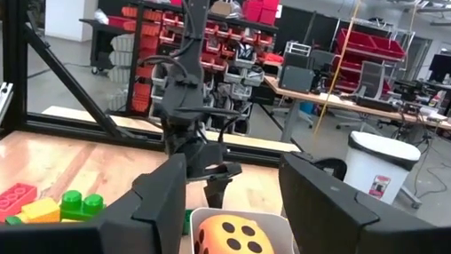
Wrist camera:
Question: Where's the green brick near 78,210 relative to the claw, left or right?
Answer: left

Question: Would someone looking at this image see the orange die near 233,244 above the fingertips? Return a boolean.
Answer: false

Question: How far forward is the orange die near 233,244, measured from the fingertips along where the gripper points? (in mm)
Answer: about 147 mm

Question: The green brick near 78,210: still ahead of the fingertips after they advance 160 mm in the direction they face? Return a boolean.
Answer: true

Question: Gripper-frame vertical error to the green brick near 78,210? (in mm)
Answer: down by 217 mm

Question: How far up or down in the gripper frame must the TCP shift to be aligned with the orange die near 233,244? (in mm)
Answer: down by 184 mm

